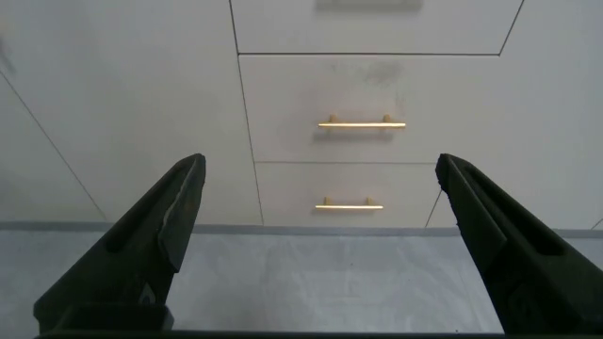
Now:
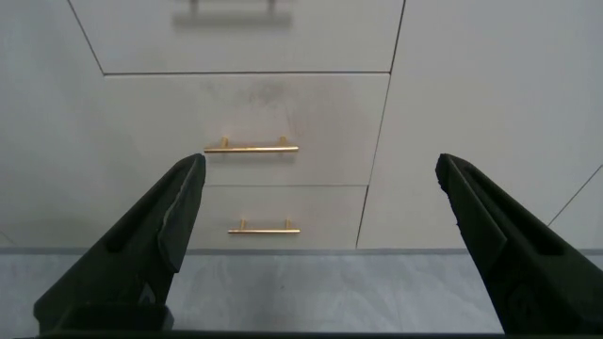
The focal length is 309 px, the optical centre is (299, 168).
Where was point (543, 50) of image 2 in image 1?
out of view
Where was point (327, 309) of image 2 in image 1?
[397, 285]
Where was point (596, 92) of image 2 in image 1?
out of view
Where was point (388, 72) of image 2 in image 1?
[498, 54]
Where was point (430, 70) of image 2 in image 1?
[534, 52]
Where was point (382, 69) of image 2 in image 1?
[493, 51]
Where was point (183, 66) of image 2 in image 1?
[315, 46]
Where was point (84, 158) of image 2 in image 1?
[198, 134]
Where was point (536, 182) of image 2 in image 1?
out of view
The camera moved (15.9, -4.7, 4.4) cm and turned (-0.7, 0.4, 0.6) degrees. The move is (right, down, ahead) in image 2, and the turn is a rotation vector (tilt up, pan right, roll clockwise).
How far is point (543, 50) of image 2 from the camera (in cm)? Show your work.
Same point in image 1: out of view, so can't triangulate
Estimated depth ≈ 36.0 cm
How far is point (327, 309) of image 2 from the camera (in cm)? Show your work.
Same point in image 1: (397, 285)
Lens distortion: small
Corrected for the turn = (397, 285) rotated by (0.7, -0.4, -0.6) degrees = (395, 279)
Parallax in x = 395 - 327 = 68 px
Pixels from centre = 395 - 299 = 96 px
Depth = (focal length * move right - pixels from centre * move ahead) / parallax = (309 * 15.9 - 96 * 4.4) / 68 = (4913.1 - 422.4) / 68 = 4490.7 / 68 = 66.0 cm
